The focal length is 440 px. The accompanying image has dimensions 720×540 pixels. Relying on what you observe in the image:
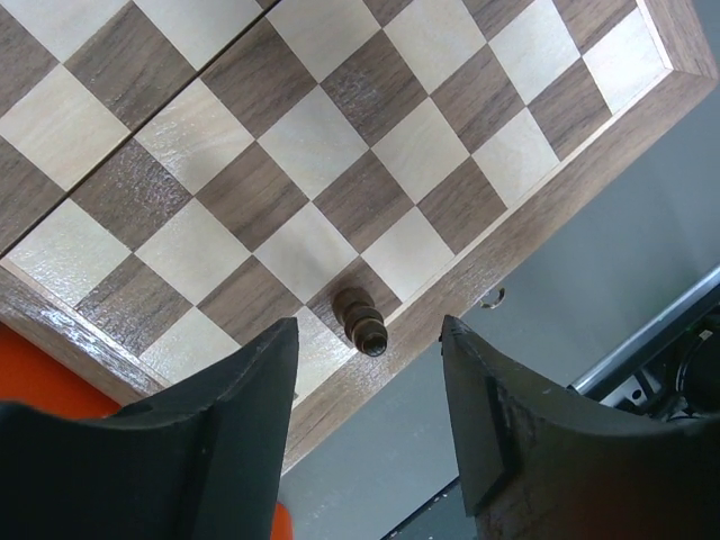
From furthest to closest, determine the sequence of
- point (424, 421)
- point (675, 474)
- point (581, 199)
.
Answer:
1. point (424, 421)
2. point (581, 199)
3. point (675, 474)

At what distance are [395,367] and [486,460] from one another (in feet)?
0.35

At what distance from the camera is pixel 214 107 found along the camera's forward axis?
15.4cm

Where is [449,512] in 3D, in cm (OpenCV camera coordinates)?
(5.1, 14.6, 26.4)

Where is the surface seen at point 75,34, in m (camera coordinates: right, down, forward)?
(-0.093, -0.076, 0.139)

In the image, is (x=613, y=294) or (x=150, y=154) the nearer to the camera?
(x=150, y=154)

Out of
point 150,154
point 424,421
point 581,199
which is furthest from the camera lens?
point 424,421

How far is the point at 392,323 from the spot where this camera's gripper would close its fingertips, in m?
0.05

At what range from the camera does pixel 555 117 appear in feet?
0.60

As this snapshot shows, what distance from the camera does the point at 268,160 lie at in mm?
163

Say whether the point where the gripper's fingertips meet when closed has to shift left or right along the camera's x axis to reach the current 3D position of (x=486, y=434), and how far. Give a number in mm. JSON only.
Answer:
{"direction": "right", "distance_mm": 25}

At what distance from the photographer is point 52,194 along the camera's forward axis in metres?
0.15

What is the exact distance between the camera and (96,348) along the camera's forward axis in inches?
6.59

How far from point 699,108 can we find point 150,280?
278 mm

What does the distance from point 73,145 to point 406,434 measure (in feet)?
0.67

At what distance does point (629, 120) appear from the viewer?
193mm

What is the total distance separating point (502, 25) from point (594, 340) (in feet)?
0.59

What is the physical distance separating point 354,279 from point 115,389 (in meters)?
0.11

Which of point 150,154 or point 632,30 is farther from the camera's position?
point 632,30

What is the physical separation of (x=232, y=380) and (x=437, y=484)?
8.20 inches

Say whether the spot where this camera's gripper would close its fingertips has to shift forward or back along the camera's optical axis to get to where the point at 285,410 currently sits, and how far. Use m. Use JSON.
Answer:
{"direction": "back", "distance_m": 0.020}

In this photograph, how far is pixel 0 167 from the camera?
0.473 ft

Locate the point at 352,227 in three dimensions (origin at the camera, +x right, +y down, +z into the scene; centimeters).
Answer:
(-0.5, -1.7, 17.8)

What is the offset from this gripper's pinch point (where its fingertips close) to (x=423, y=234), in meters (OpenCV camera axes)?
(0.023, -0.034, 0.036)

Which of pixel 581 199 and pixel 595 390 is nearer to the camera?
pixel 581 199

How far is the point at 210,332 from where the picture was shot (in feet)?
0.58

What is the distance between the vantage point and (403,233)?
18.3 cm
